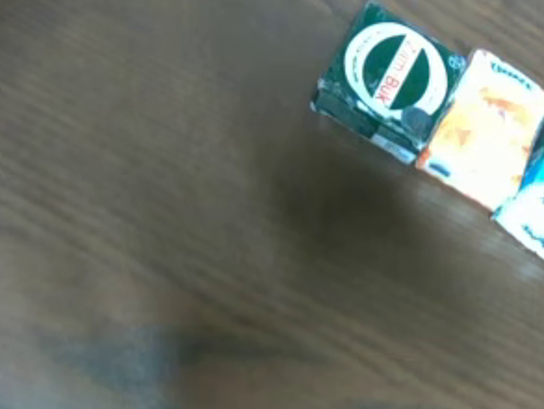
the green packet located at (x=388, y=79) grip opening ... 60 millimeters
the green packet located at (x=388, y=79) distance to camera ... 306 millimeters
